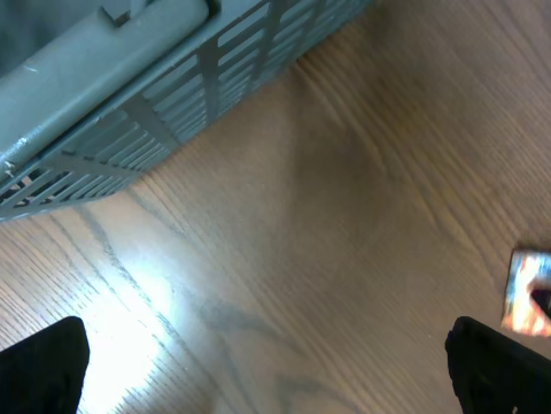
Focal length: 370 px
The surface at (411, 372) is how far from the surface at (370, 250)?
Answer:
12.8 centimeters
Could you tell me how far apart the surface at (474, 53) and the surface at (511, 330) really are?
Answer:
28.6 centimeters
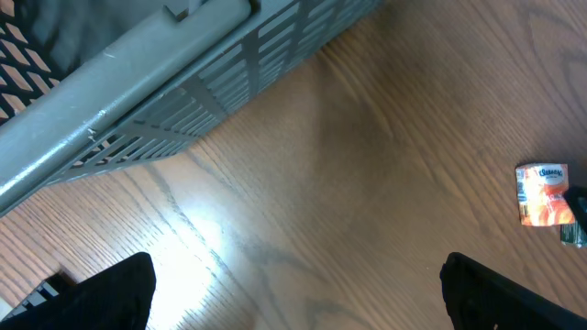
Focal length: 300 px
The surface at (80, 65) is how far from the surface at (409, 113)?
Answer:
38.6 centimeters
Could you tell me how far apart the surface at (400, 17) and the surface at (333, 291) really are?
Answer:
35.0 centimeters
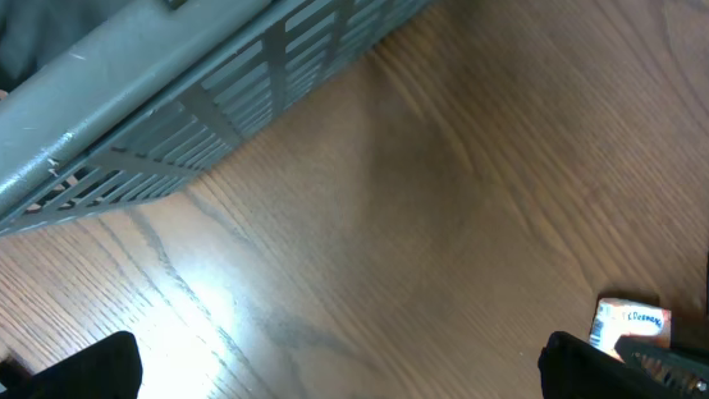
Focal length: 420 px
The surface at (133, 235) is how far from the surface at (142, 157)?
Answer:
18.8 centimeters
Could you tell me how far apart the surface at (165, 1) and the surface at (356, 60) really are?
Answer:
26.8 centimeters
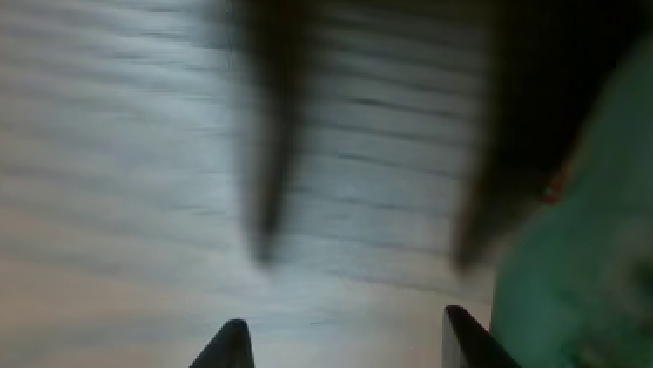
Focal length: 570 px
The surface at (450, 49) is how far from the surface at (152, 192)?
Answer:
5.2 centimeters
Could you tell me how far apart the surface at (49, 333) and the surface at (260, 152) really are?
Answer:
6.8 centimeters
